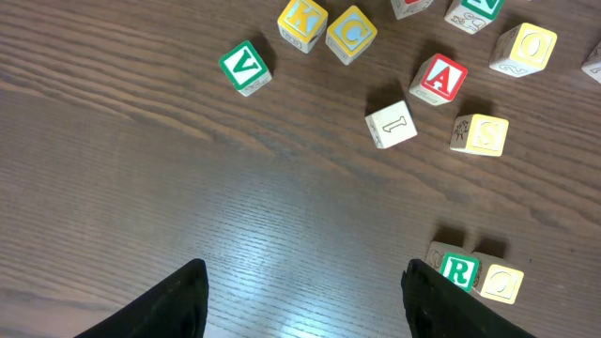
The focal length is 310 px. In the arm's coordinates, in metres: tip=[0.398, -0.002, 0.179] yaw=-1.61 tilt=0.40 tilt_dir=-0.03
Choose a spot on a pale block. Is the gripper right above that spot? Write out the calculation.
Pale block: pixel (391, 125)
Going straight down, the gripper lands at: (301, 194)
Gap right in the image ≈ 0.071 m
Gap up in the image ≈ 0.062 m
Image right, in the arm's axes = (cos(yaw), sin(yaw)) = (cos(-1.61), sin(-1.61)) = (-0.039, -0.999)
Image up, in the arm's axes = (-sin(yaw), cos(yaw)) = (0.999, -0.039)
Move = gap right × image right + gap up × image up = 0.071 × (-0.039, -0.999) + 0.062 × (0.999, -0.039) = (0.059, -0.073) m
New position = tip + move = (0.398, -0.002) + (0.059, -0.073) = (0.457, -0.075) m
Length of the move = √(0.059² + (-0.073)²) = 0.094 m
Lined up (within 0.02 m)? 0.094 ≥ 0.02, so no
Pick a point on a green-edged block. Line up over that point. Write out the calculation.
Green-edged block: pixel (460, 266)
Going straight down, the gripper lands at: (301, 194)
Gap right in the image ≈ 0.134 m
Gap up in the image ≈ -0.054 m
Image right, in the arm's axes = (cos(yaw), sin(yaw)) = (cos(-1.61), sin(-1.61)) = (-0.039, -0.999)
Image up, in the arm's axes = (-sin(yaw), cos(yaw)) = (0.999, -0.039)
Move = gap right × image right + gap up × image up = 0.134 × (-0.039, -0.999) + (-0.054) × (0.999, -0.039) = (-0.059, -0.132) m
New position = tip + move = (0.398, -0.002) + (-0.059, -0.132) = (0.339, -0.134) m
Length of the move = √((-0.059)² + (-0.132)²) = 0.145 m
Lined up to begin with (within 0.02 m)? 0.145 ≥ 0.02, so no
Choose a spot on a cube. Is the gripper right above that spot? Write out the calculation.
Cube: pixel (351, 31)
Going straight down, the gripper lands at: (301, 194)
Gap right in the image ≈ 0.038 m
Gap up in the image ≈ 0.135 m
Image right, in the arm's axes = (cos(yaw), sin(yaw)) = (cos(-1.61), sin(-1.61)) = (-0.039, -0.999)
Image up, in the arm's axes = (-sin(yaw), cos(yaw)) = (0.999, -0.039)
Move = gap right × image right + gap up × image up = 0.038 × (-0.039, -0.999) + 0.135 × (0.999, -0.039) = (0.133, -0.043) m
New position = tip + move = (0.398, -0.002) + (0.133, -0.043) = (0.531, -0.045) m
Length of the move = √(0.133² + (-0.043)²) = 0.140 m
Lined up (within 0.02 m)? 0.140 ≥ 0.02, so no
